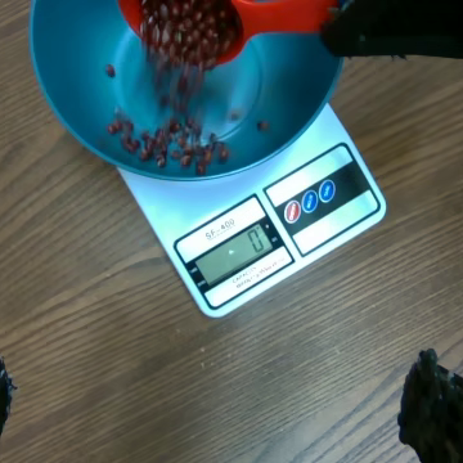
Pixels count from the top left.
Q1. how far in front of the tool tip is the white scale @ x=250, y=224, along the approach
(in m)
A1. 0.193 metres.

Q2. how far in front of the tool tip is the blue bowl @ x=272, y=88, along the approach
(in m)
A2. 0.221 metres.

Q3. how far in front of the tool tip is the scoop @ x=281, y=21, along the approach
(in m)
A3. 0.134 metres.

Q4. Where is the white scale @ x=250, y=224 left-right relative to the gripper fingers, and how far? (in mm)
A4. Right: 26 millimetres.

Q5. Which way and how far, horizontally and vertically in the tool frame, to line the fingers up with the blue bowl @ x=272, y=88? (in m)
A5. Right: 0.040 metres, then up: 0.036 metres.

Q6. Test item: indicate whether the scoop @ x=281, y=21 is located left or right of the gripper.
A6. Right.

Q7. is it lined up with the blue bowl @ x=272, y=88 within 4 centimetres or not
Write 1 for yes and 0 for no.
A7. 0

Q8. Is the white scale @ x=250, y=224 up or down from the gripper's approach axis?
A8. Down.

